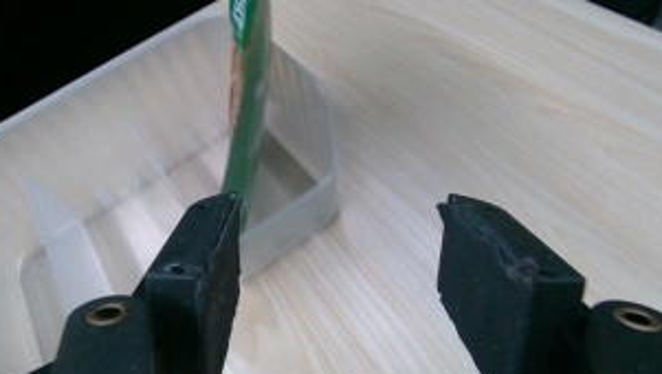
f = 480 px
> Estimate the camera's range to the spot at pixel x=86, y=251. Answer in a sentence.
The z-distance from the camera to the spot at pixel x=86, y=251 is 327 millimeters.
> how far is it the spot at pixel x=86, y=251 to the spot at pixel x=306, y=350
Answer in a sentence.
A straight line from the spot at pixel x=86, y=251 to the spot at pixel x=306, y=350 would be 178 millimeters long.
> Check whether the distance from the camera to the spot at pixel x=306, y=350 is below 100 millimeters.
no
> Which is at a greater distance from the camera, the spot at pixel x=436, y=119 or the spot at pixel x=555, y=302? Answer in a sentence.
Between the spot at pixel x=436, y=119 and the spot at pixel x=555, y=302, the object deeper in the scene is the spot at pixel x=436, y=119.
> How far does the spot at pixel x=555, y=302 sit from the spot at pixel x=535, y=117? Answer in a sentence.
The Euclidean distance from the spot at pixel x=535, y=117 to the spot at pixel x=555, y=302 measures 293 millimeters.
